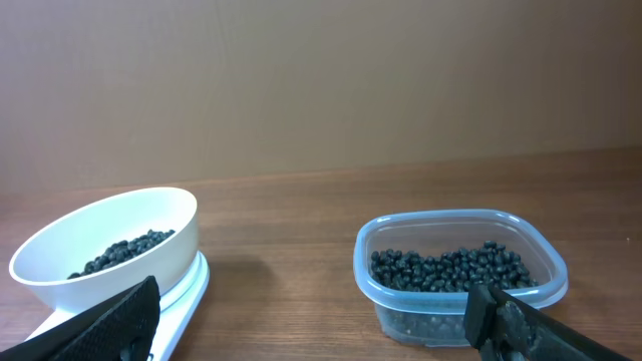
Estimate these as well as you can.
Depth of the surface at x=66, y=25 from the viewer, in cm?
56.2 centimetres.

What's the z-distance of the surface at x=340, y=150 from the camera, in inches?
24.5 inches.

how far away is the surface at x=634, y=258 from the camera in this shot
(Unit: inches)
13.3 inches.

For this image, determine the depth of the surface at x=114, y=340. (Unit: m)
0.074 metres.

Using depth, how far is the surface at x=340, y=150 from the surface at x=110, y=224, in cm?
39.0 centimetres.

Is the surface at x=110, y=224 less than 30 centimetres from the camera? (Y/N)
N.

